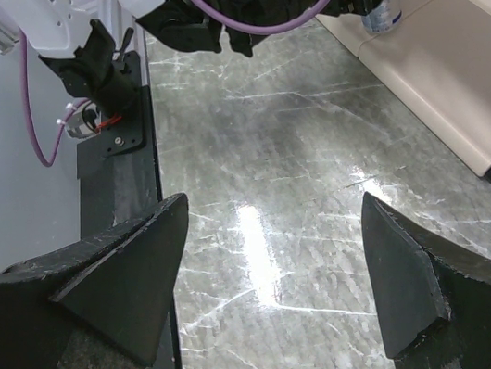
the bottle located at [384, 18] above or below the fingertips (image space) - Above.
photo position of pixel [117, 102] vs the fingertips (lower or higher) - Higher.
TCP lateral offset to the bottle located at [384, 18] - Right 0.13 m.
